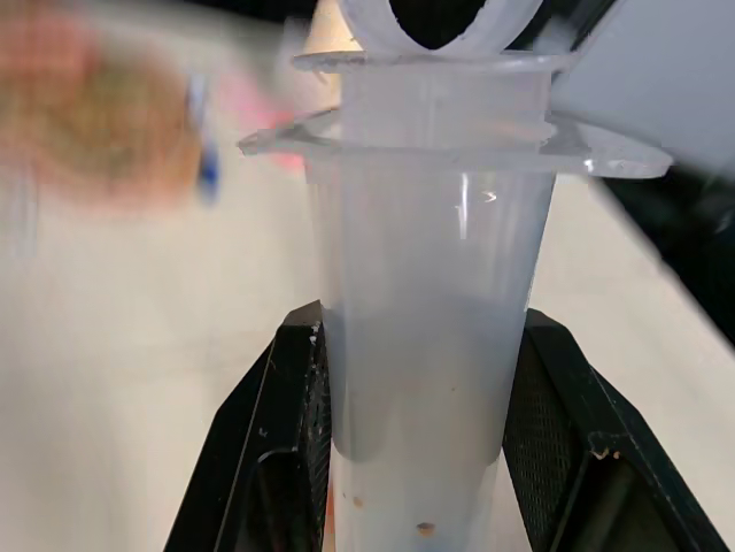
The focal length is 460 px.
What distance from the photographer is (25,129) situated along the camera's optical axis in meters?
0.288

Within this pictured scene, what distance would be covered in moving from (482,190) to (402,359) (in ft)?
0.094

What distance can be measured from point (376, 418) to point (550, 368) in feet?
0.098

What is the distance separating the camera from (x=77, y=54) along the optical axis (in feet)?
1.021

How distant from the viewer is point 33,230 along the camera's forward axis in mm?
272

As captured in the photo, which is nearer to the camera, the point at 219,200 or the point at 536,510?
the point at 536,510

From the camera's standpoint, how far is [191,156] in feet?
1.119

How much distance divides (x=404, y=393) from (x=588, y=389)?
0.090 ft

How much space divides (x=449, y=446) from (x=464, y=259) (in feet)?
0.113

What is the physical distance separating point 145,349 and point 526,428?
0.793ft

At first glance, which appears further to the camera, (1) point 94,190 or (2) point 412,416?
(1) point 94,190

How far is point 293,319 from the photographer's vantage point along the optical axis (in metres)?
0.085

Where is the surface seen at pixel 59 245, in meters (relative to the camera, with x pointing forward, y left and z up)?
(0.273, 0.186, 0.021)

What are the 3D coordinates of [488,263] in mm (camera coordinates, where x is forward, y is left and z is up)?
(67, -18, 2)

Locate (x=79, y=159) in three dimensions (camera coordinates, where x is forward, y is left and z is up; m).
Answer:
(0.300, 0.190, 0.080)

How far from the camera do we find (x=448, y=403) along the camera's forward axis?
0.244 ft

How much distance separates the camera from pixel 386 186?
64 mm

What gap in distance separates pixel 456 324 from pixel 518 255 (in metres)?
0.014

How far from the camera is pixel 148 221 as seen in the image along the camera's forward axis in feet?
1.021

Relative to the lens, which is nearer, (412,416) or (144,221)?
(412,416)

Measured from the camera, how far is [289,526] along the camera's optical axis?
0.064 meters
